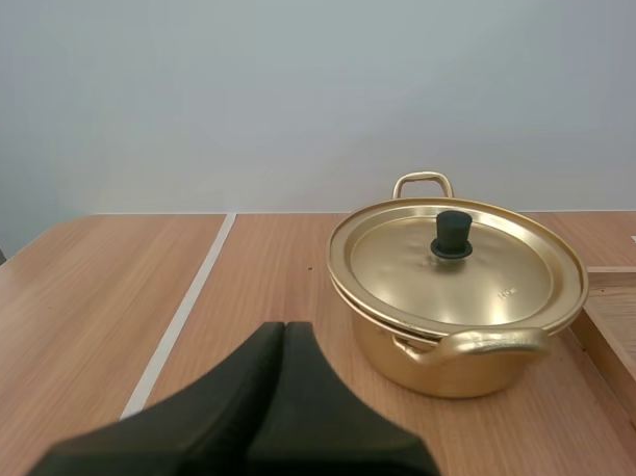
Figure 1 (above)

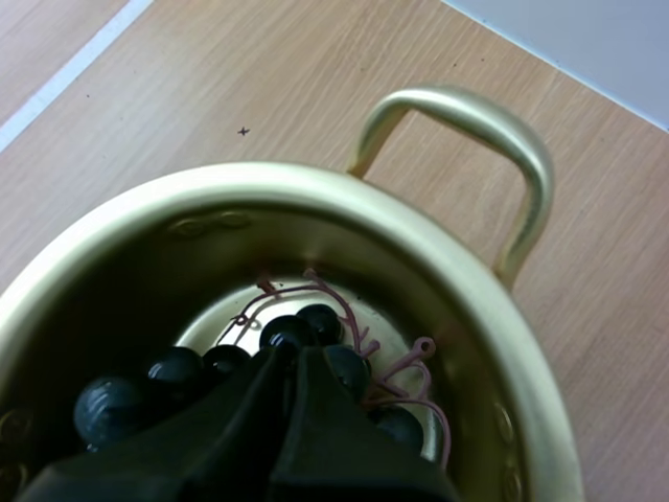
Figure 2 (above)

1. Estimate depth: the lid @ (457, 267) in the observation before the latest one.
10.1 inches
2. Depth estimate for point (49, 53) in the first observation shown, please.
16.6 inches
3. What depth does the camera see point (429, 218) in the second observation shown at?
4.1 inches
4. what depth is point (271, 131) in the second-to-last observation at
17.7 inches
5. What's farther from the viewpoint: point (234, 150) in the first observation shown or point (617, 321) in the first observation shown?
Point (234, 150) in the first observation shown
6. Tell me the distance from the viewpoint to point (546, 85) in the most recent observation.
7.4 inches
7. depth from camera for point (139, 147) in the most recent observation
8.1 inches
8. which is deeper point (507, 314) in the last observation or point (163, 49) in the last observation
Point (163, 49) in the last observation
